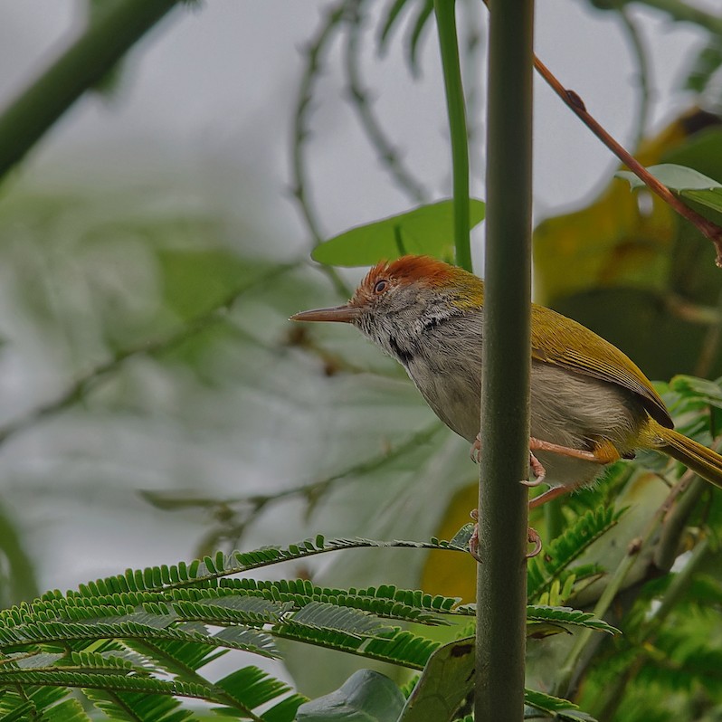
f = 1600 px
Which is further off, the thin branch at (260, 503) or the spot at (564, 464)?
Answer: The thin branch at (260, 503).
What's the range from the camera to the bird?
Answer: About 36.6 cm.
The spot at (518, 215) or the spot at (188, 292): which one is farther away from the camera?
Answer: The spot at (188, 292).
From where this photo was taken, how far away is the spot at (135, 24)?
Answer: About 39.6 cm.
